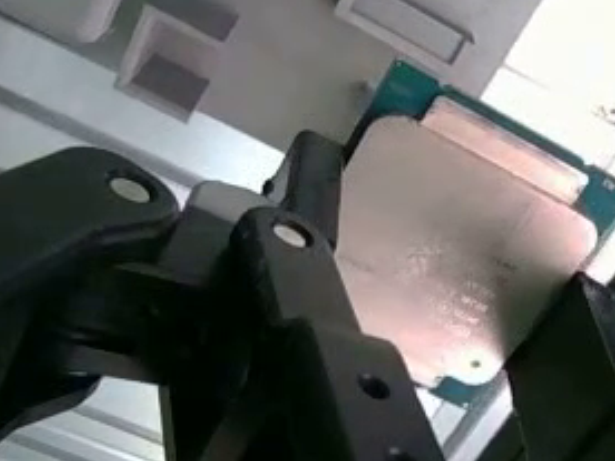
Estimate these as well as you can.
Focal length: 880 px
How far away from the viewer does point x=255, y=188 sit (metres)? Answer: 0.425 m
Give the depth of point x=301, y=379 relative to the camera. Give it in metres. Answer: 0.083 m
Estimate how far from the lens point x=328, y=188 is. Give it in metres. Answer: 0.130 m
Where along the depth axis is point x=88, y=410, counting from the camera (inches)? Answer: 19.6 in
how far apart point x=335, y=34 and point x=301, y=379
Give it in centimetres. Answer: 31.4 cm
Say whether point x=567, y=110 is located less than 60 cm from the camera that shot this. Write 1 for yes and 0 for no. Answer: 1
